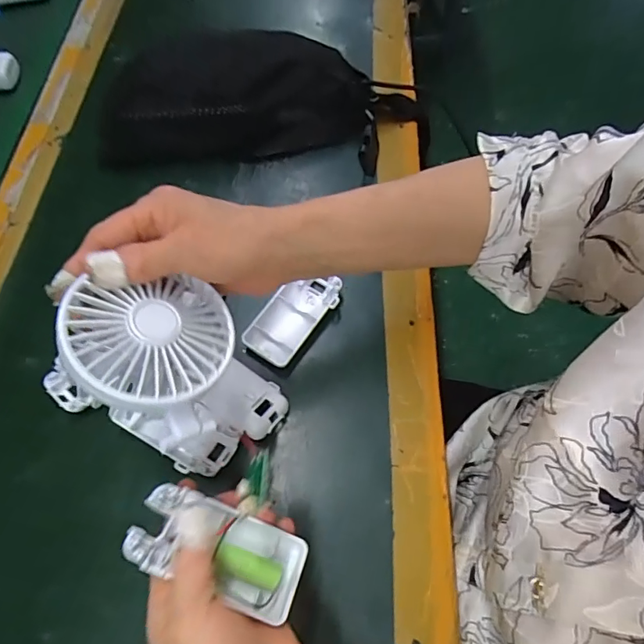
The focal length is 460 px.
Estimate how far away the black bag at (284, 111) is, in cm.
47.8
